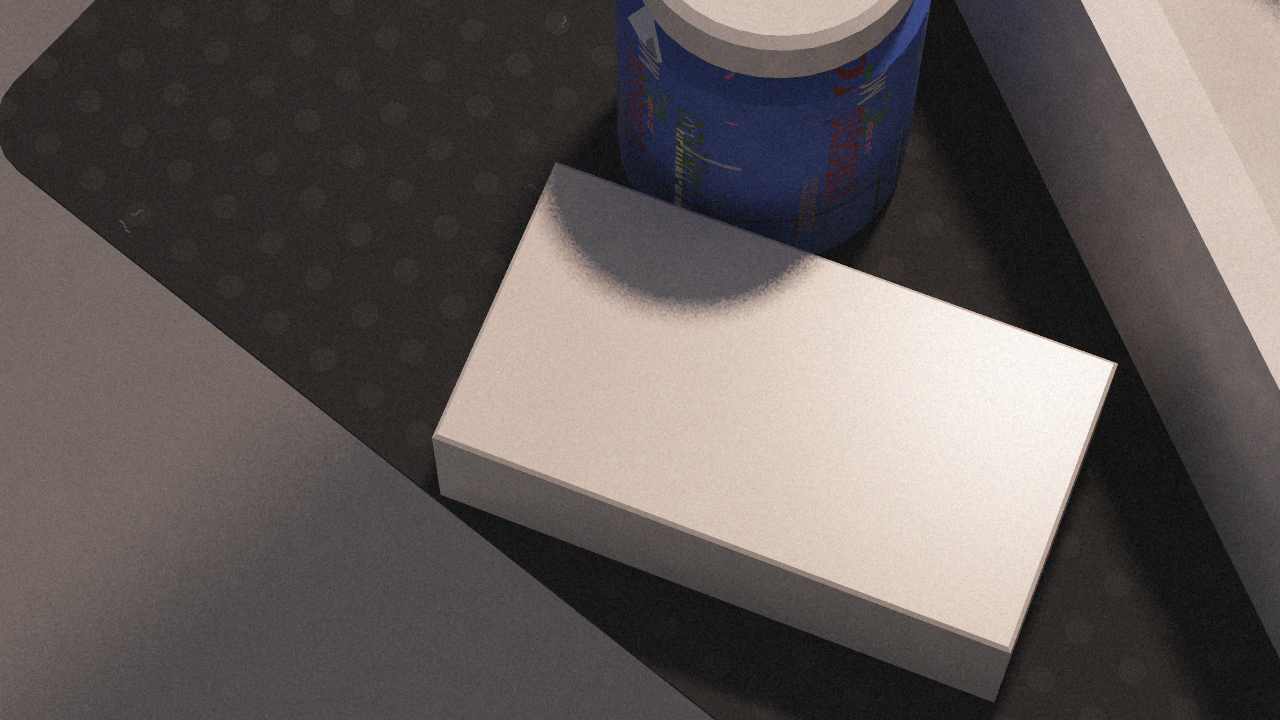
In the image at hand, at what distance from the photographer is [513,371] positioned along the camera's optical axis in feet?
2.21

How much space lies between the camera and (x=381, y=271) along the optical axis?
2.352 feet

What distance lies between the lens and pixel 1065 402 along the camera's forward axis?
670 millimetres

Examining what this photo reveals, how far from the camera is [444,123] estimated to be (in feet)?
2.40

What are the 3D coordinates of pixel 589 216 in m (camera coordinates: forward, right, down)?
(0.685, -0.010, -0.028)

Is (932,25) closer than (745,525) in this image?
No

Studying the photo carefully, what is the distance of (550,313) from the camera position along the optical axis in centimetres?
67.7

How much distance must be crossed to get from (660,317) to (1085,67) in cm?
9.6

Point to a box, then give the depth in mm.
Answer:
(772, 429), 668 mm

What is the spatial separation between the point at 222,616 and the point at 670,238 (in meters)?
0.97

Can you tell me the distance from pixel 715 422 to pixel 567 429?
0.03 m

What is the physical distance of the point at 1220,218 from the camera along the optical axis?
25.17 inches

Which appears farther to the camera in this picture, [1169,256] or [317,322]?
[317,322]

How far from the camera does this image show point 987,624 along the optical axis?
653 millimetres

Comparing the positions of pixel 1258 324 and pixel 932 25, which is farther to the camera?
pixel 932 25

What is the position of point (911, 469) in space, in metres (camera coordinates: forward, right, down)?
(0.664, 0.052, 0.021)

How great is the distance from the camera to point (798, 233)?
69.9 centimetres
